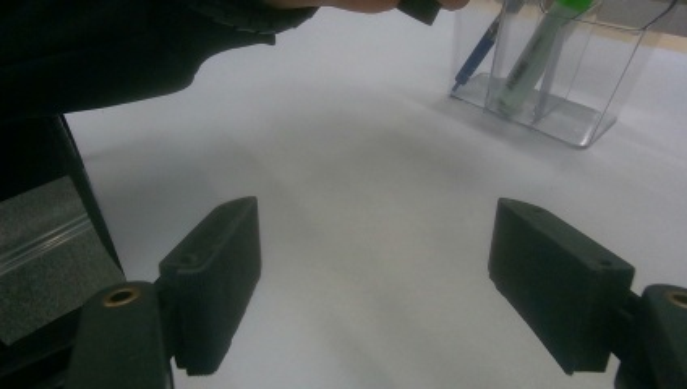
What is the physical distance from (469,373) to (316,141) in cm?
20.5

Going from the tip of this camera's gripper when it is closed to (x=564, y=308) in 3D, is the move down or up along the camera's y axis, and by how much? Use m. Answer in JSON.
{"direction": "down", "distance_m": 0.018}

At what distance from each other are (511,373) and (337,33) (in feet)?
1.412

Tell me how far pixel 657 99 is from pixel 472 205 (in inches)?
8.09

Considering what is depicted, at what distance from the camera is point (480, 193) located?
24.0 cm

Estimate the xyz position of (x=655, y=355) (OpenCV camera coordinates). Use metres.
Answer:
(0.049, 0.025, 0.055)

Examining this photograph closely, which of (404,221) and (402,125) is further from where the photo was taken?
(402,125)

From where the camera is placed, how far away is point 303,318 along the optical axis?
0.190 metres

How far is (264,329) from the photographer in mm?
187

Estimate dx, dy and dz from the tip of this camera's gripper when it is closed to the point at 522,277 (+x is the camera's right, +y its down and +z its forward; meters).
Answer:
(0.036, 0.014, -0.024)

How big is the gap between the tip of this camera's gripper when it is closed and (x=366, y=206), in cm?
13.1

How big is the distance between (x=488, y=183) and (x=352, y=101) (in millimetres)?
157

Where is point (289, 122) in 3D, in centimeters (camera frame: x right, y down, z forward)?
(-5.0, -6.7, 32.7)

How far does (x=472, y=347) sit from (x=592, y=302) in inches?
4.60

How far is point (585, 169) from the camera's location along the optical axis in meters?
0.245

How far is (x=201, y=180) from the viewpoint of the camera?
0.281m

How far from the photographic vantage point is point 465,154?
27.0 cm

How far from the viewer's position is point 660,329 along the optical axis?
0.184 ft

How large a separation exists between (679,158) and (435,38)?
0.273m

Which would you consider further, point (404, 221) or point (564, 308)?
point (404, 221)

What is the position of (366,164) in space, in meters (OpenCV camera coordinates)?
(0.019, -0.023, 0.274)

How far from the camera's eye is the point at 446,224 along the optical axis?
8.83 inches

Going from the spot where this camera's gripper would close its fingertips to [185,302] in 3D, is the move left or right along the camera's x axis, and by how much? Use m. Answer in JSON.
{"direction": "left", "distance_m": 0.038}

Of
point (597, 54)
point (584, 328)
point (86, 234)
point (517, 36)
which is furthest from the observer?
point (86, 234)

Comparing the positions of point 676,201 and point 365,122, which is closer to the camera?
point 676,201

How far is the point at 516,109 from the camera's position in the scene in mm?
282

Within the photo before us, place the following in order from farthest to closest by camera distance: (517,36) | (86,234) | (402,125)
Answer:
1. (86,234)
2. (402,125)
3. (517,36)
